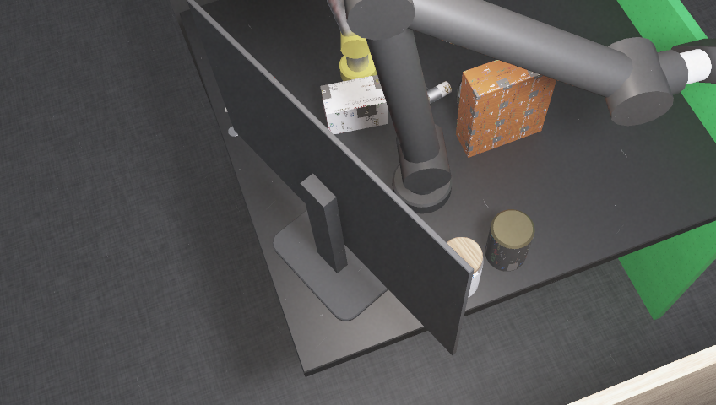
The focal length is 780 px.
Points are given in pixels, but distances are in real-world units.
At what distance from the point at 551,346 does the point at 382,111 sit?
2.860 ft

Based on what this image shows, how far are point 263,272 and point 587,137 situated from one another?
39.40 inches

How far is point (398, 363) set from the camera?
79.17 inches

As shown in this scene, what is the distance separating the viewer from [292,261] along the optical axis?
4.639 ft

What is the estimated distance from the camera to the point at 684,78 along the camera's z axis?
3.596ft

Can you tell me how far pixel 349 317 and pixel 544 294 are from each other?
0.88 metres

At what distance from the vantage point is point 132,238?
2.21m

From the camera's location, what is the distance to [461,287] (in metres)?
0.97

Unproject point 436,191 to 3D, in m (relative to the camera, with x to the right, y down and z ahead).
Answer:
(0.144, -0.019, 1.435)

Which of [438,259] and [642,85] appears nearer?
[438,259]

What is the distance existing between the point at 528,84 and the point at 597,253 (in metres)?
0.33

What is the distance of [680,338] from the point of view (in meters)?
2.00

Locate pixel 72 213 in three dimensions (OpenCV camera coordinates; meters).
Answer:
(-0.831, 0.031, 2.259)

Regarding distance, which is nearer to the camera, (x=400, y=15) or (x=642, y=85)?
(x=400, y=15)

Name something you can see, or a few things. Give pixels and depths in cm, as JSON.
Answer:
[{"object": "box", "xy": [501, 105], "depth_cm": 137.6}, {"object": "monitor", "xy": [338, 203], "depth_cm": 118.8}, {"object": "can", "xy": [509, 240], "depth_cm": 130.3}]

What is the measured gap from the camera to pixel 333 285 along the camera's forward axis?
1389 millimetres

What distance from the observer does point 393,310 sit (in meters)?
1.37

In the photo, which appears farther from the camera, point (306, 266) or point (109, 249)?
point (109, 249)
